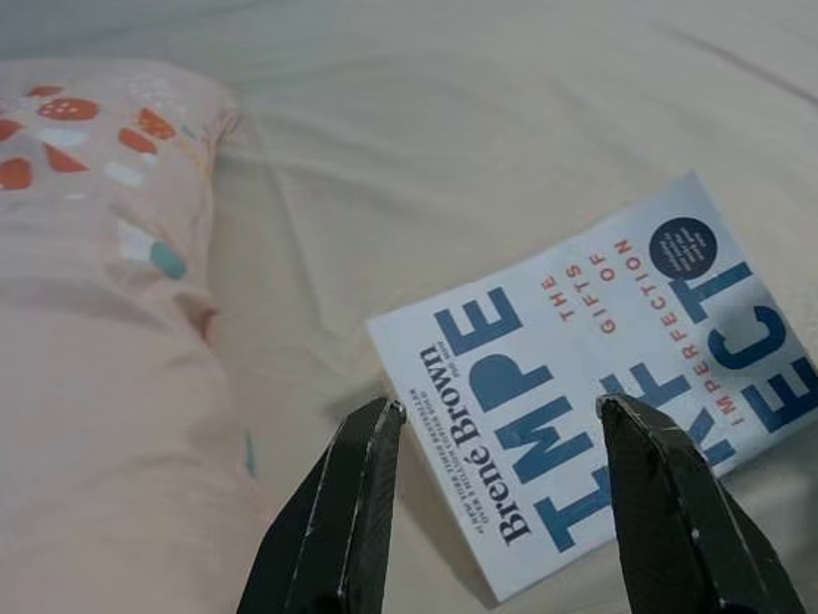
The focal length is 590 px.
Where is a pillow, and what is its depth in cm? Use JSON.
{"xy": [125, 516], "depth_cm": 21.4}
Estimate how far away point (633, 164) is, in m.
0.464
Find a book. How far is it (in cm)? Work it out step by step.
Location: (649, 308)
Opposite edges: (428, 464), (765, 289)
Apparent span = √((765 − 428)² + (464 − 289)²) = 380 px
Real span ≈ 20.3 cm
Depth = focal length × real span / apparent span = 590 × 20.3 / 380 = 31.5 cm
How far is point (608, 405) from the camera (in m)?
0.111
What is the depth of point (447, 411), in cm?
29.4
